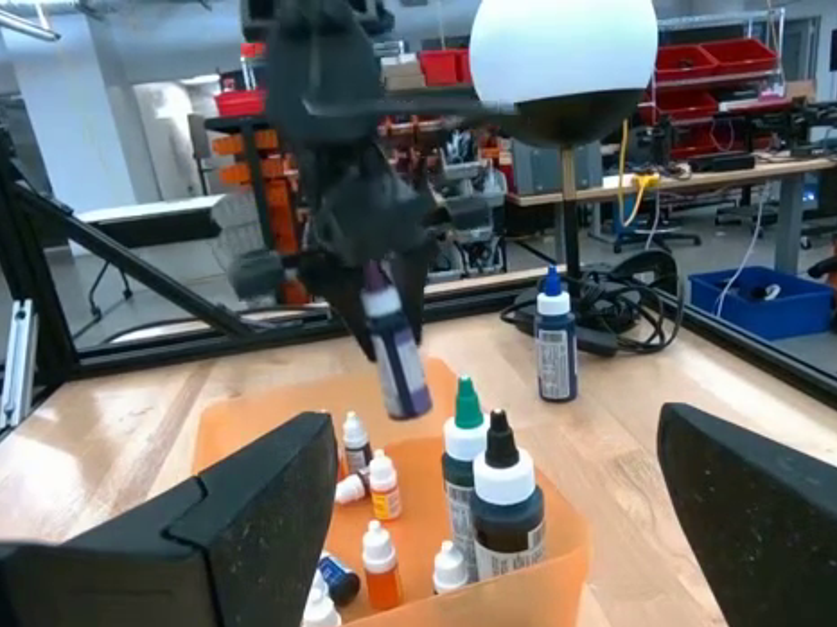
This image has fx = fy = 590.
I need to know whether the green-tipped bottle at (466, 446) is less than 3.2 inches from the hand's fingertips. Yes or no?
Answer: No.
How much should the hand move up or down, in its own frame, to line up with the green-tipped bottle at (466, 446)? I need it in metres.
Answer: 0.093 down
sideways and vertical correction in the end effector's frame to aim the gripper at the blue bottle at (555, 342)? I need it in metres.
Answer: 0.083 right and 0.131 down
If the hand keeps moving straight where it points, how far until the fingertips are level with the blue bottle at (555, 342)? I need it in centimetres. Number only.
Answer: 36.3
